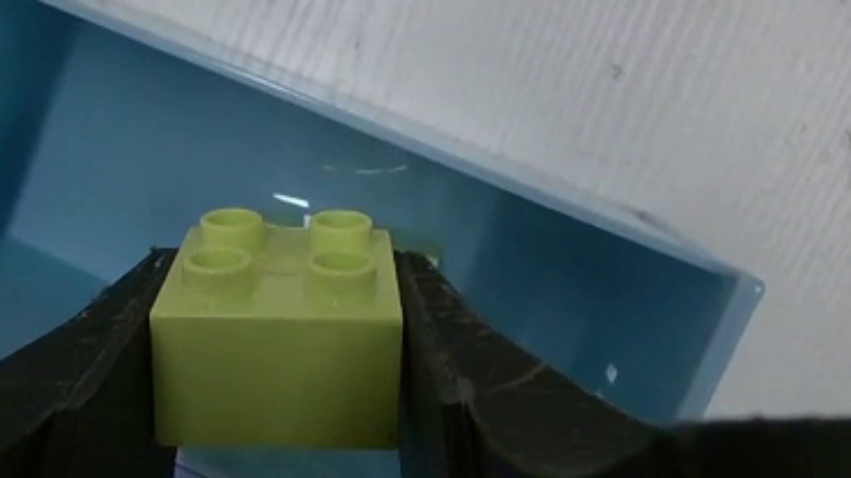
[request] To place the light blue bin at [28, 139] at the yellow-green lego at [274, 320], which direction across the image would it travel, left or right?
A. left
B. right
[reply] B. right
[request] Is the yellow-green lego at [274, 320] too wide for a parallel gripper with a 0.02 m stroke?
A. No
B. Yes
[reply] B. Yes
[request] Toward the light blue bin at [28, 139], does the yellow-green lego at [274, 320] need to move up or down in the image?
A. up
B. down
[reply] A. up
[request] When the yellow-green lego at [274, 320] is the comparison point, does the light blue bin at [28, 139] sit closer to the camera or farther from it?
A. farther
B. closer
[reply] A. farther
